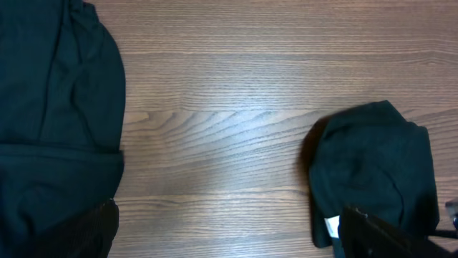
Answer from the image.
The gap between the jaw tips and the cloth at (x=373, y=171) is about 318 mm.
Measured against the claw, the fabric at (x=62, y=79) lies left.
The forward offset of the fabric at (x=62, y=79) from the gripper's fingertips along the tool axis is 227 mm.
